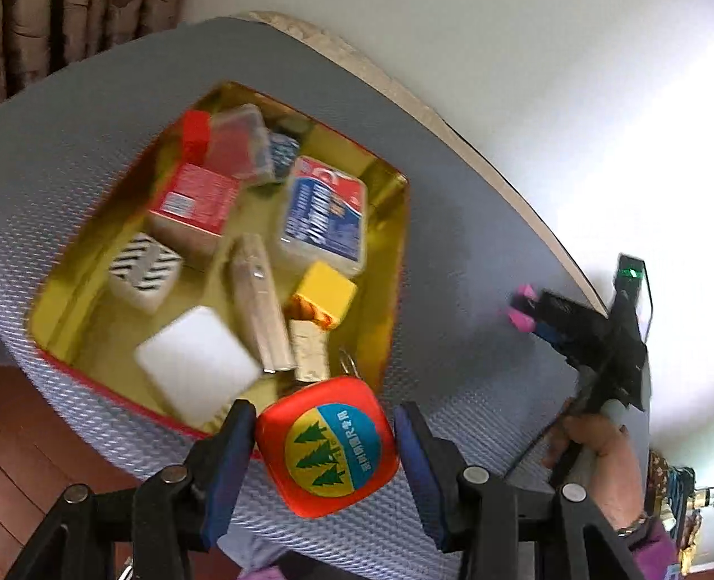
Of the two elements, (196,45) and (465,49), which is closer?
(196,45)

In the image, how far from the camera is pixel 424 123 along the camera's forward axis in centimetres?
46.2

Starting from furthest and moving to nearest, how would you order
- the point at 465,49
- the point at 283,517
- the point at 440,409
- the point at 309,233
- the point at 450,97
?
the point at 450,97, the point at 465,49, the point at 440,409, the point at 309,233, the point at 283,517

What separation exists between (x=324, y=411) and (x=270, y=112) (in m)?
0.231

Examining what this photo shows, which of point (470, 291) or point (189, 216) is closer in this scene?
point (189, 216)

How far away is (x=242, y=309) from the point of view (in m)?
0.185

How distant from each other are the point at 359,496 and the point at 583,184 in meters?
0.609

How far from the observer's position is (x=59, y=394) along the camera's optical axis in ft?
0.430

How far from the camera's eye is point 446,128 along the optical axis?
0.495 metres

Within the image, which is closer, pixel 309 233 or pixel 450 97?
pixel 309 233

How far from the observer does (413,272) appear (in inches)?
11.95

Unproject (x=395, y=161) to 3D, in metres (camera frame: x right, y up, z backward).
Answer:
(0.045, 0.146, -0.371)

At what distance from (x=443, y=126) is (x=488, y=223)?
0.190 metres

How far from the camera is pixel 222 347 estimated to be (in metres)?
0.155

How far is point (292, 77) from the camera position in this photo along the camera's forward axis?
0.356 metres

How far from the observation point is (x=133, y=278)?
0.144 metres

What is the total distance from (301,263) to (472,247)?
232 mm

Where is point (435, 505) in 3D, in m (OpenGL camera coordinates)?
(0.020, -0.050, -0.069)

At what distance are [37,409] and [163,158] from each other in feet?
2.261

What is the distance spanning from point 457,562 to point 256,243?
11.09 inches

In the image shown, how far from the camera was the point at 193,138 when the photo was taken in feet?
0.544

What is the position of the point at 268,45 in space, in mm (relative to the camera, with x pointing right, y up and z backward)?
(-111, 339, -373)

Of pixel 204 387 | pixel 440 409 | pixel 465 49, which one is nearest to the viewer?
pixel 204 387
